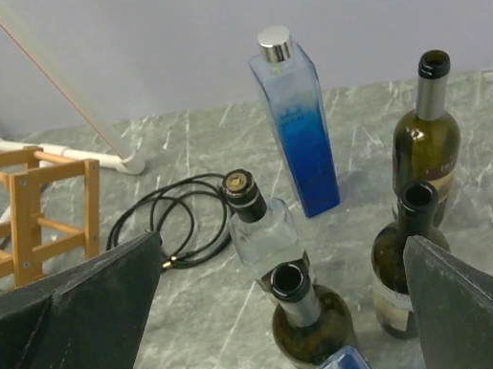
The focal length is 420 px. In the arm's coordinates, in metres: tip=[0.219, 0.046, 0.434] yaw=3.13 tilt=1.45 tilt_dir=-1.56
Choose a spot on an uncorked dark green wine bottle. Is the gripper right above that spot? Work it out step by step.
Uncorked dark green wine bottle: at (313, 326)
Spot straight below the gripper: (350, 367)
Error right in the image: about -0.026 m
Error up in the image: about 0.028 m
Image right, in the arm's axes = (cos(yaw), sin(yaw)) = (cos(3.13), sin(3.13)) = (-1.000, 0.012)
Image up, in the arm's axes = (-sin(yaw), cos(yaw)) = (-0.012, -1.000)
Move = error right * image right + error up * image up = -0.026 * (-1.000, 0.012) + 0.028 * (-0.012, -1.000) = (0.026, -0.028) m
New position = tip + move = (0.219, 0.046) + (0.026, -0.028) = (0.245, 0.018) m
Distance to move = sqrt(0.026^2 + (-0.028)^2) = 0.038 m
Lined up (within 0.02 m)? 0.038 >= 0.02, so no
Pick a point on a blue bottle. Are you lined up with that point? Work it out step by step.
Blue bottle: at (284, 72)
Spot straight below the gripper: (350, 367)
Error right in the image: about -0.040 m
Error up in the image: about 0.268 m
Image right, in the arm's axes = (cos(yaw), sin(yaw)) = (cos(3.13), sin(3.13)) = (-1.000, 0.012)
Image up, in the arm's axes = (-sin(yaw), cos(yaw)) = (-0.012, -1.000)
Move = error right * image right + error up * image up = -0.040 * (-1.000, 0.012) + 0.268 * (-0.012, -1.000) = (0.037, -0.268) m
New position = tip + move = (0.219, 0.046) + (0.037, -0.268) = (0.256, -0.222) m
Distance to move = sqrt(0.037^2 + (-0.268)^2) = 0.271 m
Lined up (within 0.02 m)? 0.271 >= 0.02, so no
